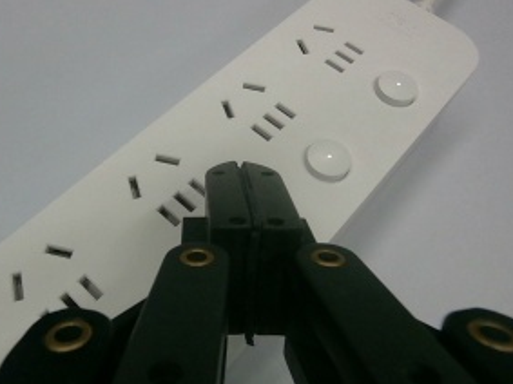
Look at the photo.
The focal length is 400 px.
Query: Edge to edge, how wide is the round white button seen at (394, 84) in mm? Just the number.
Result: 15
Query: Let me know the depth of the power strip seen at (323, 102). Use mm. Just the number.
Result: 139
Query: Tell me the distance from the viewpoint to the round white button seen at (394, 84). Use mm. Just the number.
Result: 141
